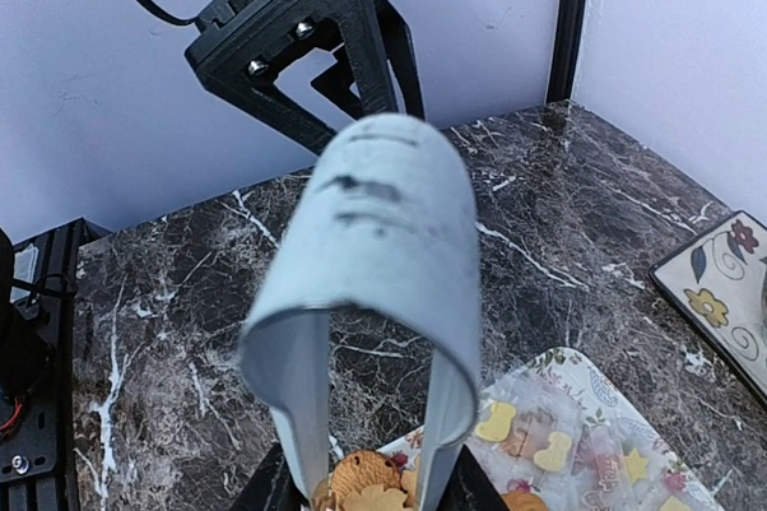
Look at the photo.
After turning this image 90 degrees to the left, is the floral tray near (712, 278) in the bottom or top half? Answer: Top
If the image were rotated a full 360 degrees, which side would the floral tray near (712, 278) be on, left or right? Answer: Right
